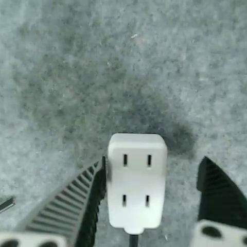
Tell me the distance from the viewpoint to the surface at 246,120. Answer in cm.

12.3 centimetres

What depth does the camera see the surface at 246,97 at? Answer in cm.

12.1 centimetres

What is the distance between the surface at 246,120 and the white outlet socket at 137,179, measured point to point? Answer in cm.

6.7 centimetres

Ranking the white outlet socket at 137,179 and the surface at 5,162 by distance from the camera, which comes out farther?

The surface at 5,162

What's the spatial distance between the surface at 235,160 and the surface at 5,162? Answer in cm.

13.9 centimetres

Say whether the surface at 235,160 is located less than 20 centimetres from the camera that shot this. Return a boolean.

True

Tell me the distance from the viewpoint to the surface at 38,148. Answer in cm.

14.3 centimetres

